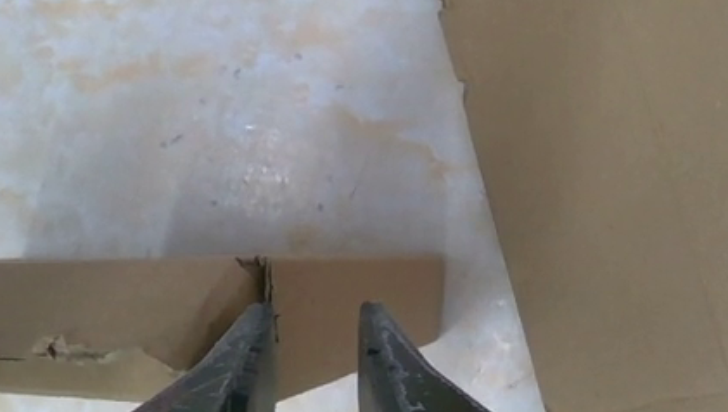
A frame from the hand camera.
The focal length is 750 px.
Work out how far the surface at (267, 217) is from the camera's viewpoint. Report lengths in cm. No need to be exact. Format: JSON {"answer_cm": 30}
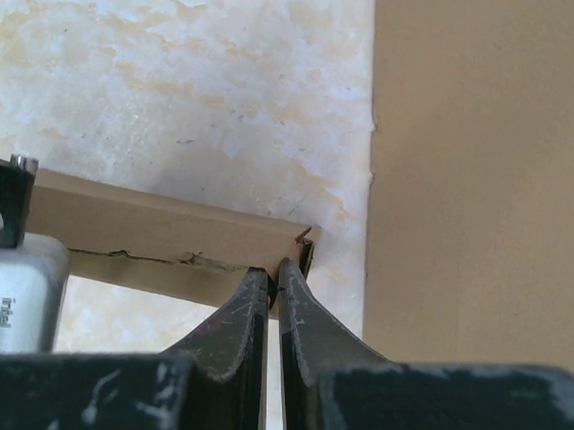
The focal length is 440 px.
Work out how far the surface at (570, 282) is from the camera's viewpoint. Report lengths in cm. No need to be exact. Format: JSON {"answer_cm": 27}
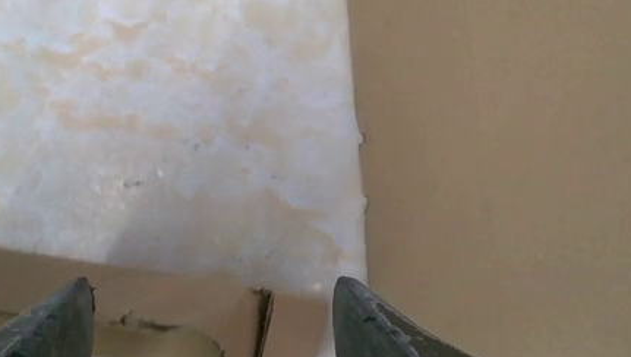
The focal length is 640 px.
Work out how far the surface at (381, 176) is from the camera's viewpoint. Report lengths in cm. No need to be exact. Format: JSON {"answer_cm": 33}
